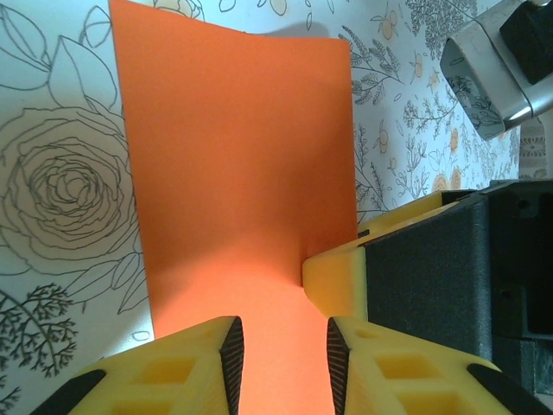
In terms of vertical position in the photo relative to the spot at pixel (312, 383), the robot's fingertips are further up.
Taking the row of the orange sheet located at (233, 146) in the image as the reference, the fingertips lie below it.
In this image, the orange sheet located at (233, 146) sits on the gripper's left.
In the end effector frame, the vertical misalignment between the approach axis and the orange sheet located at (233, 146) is 4.0 cm up.
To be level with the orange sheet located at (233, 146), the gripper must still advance 4.5 cm.
